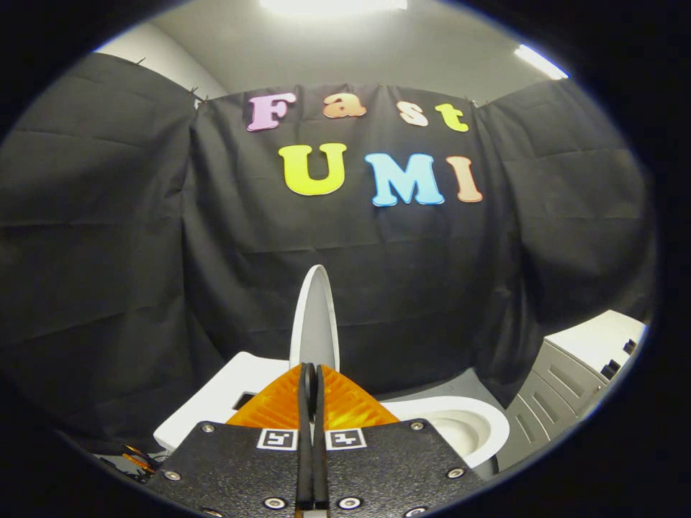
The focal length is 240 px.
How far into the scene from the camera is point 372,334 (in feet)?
3.21

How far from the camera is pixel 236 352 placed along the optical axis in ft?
2.90

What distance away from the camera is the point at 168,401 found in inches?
19.97

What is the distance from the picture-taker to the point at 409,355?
100.8 cm

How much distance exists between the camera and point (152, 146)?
616 millimetres

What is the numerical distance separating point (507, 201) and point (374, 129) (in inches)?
32.44

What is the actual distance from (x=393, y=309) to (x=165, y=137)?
4.511 ft

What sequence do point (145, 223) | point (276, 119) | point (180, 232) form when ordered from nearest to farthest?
1. point (145, 223)
2. point (180, 232)
3. point (276, 119)

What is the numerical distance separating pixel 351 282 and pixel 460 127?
1210 millimetres

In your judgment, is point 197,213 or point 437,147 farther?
point 437,147

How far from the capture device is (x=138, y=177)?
57.1 centimetres

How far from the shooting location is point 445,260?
3.370 feet

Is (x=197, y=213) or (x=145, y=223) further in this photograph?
(x=197, y=213)

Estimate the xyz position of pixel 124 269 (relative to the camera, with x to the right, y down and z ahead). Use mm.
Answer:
(-702, 29, 510)

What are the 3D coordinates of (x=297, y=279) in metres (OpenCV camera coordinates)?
(-0.198, 0.097, 0.961)

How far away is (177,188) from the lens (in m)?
0.81

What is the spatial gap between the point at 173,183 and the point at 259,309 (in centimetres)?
75.3

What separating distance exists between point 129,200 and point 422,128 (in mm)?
1391

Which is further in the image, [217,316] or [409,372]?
[409,372]

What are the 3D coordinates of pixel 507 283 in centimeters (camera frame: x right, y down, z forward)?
(88.2, 13.9, 105.6)

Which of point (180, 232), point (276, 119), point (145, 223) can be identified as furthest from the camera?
point (276, 119)

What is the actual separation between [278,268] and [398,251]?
51.5 cm

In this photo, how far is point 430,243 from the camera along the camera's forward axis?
3.339 feet
